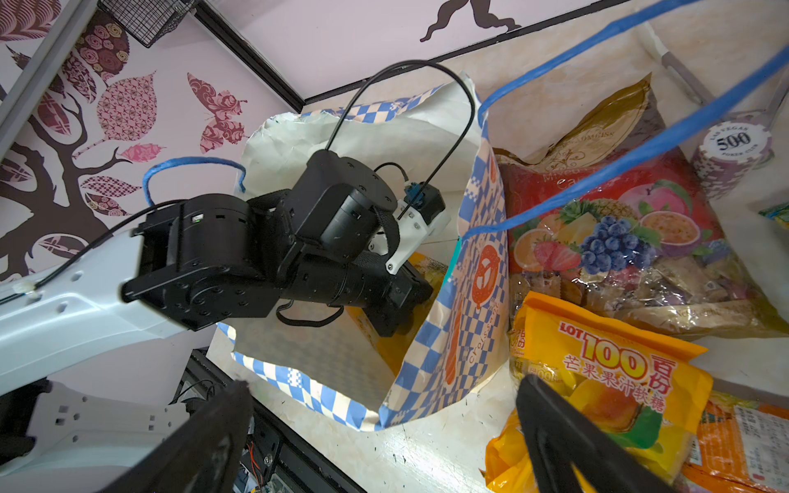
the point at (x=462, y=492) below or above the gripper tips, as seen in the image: Below
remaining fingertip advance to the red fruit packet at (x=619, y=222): 0.18 metres
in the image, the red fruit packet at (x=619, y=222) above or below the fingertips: Above
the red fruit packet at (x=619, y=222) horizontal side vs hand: Right
